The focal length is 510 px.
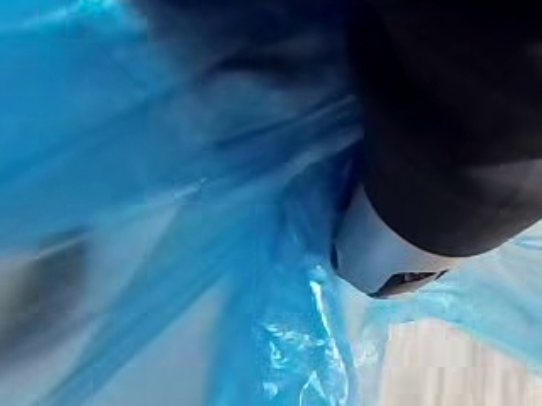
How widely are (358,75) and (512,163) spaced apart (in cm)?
3.1

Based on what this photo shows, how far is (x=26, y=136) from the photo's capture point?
0.537ft

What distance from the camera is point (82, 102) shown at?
151 mm

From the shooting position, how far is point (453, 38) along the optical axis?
0.064m

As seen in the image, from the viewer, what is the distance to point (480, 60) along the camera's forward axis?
0.211ft

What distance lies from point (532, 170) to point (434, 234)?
2.7cm

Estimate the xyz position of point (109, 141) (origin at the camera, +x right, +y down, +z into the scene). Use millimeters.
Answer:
(-45, -18, 158)

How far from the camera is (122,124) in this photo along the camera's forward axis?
0.153 m

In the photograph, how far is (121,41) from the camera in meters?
0.137

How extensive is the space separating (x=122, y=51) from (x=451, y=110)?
9.3 cm

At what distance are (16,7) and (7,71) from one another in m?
0.019

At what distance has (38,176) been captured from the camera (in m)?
0.175

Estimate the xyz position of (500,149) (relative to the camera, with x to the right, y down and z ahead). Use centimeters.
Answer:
(3.7, -0.9, 7.8)

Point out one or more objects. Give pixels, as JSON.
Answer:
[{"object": "blue bag", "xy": [77, 246]}]

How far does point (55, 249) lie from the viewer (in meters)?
0.195
